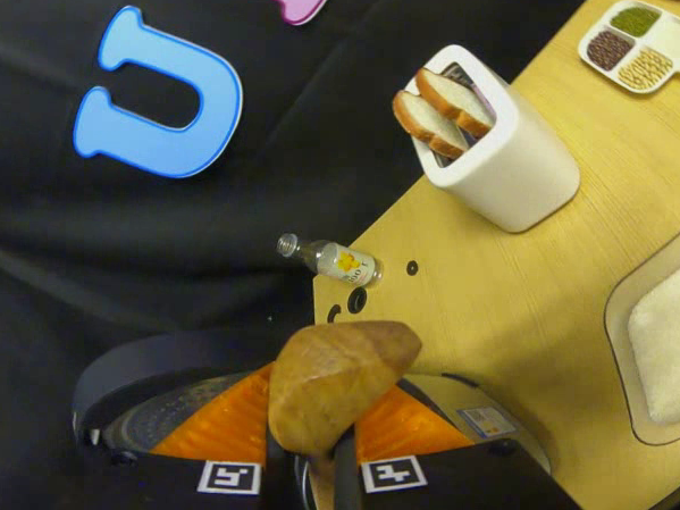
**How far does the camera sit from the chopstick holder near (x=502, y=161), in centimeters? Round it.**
Roughly 31 centimeters.

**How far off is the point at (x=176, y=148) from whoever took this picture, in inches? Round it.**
The point at (x=176, y=148) sits about 22 inches away.

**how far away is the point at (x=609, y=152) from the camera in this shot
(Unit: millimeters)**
The point at (x=609, y=152) sits about 337 millimeters away.

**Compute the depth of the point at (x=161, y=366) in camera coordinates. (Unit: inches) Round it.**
Roughly 7 inches.

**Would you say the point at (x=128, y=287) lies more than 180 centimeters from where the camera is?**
No

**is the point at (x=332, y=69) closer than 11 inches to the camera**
No

